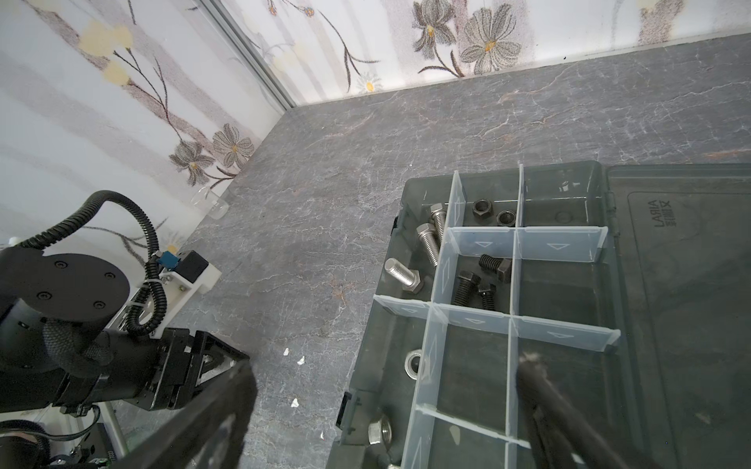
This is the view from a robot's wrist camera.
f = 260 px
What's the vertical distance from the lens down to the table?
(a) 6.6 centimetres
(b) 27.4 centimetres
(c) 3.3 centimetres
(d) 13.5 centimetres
b

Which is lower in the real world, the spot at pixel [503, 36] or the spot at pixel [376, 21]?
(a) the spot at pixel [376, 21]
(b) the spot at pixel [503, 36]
b

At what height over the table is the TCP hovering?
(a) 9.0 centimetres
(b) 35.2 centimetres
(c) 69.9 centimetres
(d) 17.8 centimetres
d

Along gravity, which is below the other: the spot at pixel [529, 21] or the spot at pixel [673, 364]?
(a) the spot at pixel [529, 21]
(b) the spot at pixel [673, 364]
b

